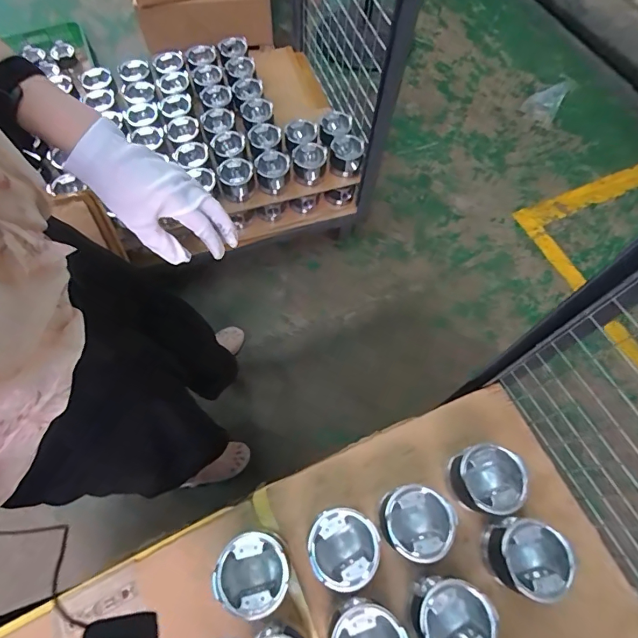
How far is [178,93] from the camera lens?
4.290ft

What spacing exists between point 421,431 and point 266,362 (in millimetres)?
708

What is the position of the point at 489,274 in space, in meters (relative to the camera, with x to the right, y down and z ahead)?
(0.602, -0.163, 1.512)

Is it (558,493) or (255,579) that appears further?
(558,493)

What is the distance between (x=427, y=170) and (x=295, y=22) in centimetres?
76.0

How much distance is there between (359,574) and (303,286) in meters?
1.028

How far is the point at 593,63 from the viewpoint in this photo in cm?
197.5

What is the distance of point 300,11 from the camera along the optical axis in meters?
1.417

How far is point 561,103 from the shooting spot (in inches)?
72.91

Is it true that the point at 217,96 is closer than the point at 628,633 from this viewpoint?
No

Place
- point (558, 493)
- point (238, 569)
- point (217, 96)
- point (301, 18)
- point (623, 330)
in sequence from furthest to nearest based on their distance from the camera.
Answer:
point (301, 18) → point (217, 96) → point (558, 493) → point (238, 569) → point (623, 330)

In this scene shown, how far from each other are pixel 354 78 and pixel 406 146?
664mm

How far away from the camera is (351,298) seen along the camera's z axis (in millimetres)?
1493

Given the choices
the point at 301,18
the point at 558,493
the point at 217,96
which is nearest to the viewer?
the point at 558,493

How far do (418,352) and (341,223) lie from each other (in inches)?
19.97

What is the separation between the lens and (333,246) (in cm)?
157.0

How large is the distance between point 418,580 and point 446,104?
6.175 feet

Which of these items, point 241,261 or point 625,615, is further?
point 241,261

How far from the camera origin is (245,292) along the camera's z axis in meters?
1.478

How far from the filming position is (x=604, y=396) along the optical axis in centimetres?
59.3

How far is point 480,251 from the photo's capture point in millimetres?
1583

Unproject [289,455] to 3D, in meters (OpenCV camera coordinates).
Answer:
(-0.089, 0.403, 1.294)

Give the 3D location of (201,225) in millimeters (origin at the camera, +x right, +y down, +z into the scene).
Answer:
(-122, -98, 431)
